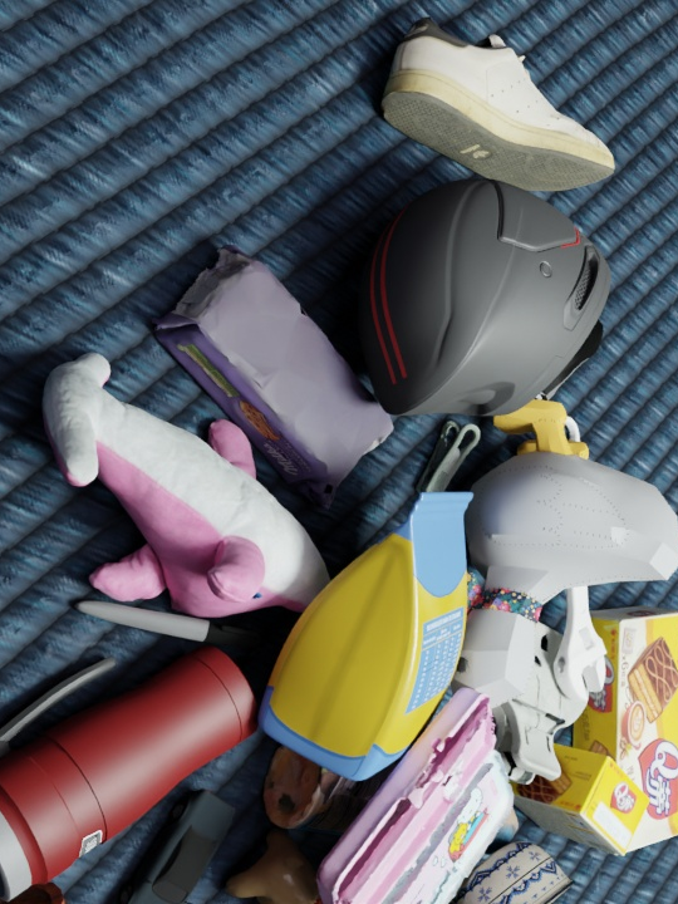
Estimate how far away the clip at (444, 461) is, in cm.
101.7
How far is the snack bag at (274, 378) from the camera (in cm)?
88.6
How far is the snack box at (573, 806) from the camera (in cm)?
107.8
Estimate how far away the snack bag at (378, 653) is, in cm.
86.8
